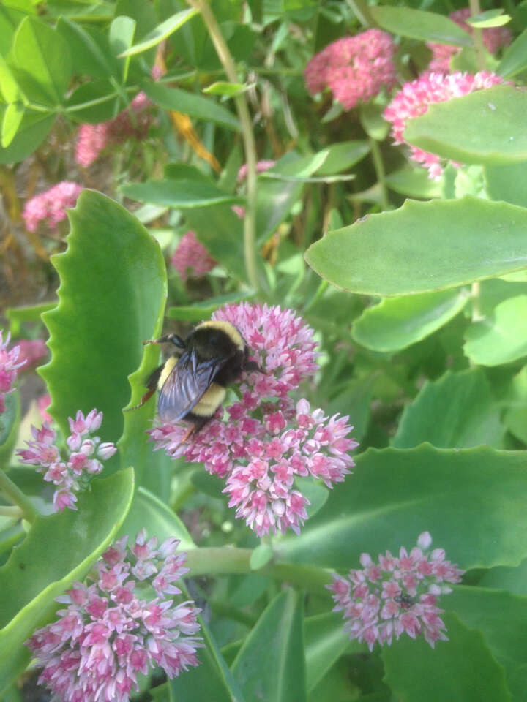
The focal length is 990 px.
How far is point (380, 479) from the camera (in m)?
0.188
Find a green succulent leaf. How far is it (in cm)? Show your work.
Location: (105, 319)
Opposite edges: (109, 199), (113, 464)
Size in pixels = sqrt((113 - 109)^2 + (464 - 199)^2) = 265 px
True size ≈ 4.9 cm
Depth = focal length * true size / size in pixels = 990 * 4.9 / 265 = 18.3 cm
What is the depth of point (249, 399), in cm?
17.8
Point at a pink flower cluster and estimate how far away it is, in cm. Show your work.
Location: (267, 425)
Opposite edges: (265, 533), (271, 307)
Size in pixels = sqrt((271 - 265)^2 + (533 - 307)^2) = 226 px
True size ≈ 4.0 cm
Depth = focal length * true size / size in pixels = 990 * 4.0 / 226 = 17.5 cm
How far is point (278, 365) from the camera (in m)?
0.180
